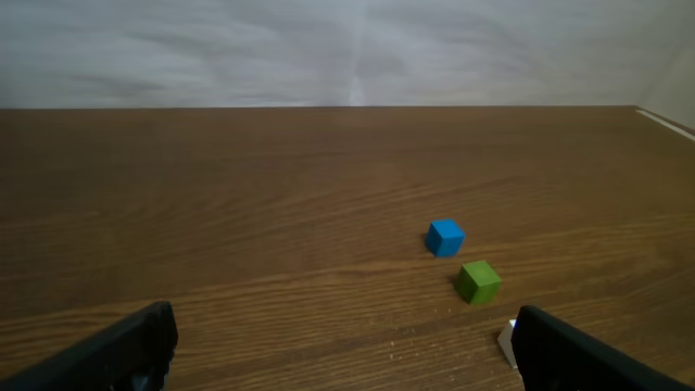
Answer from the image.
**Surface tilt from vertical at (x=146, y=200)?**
90°

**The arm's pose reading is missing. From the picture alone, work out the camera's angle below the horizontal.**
36°

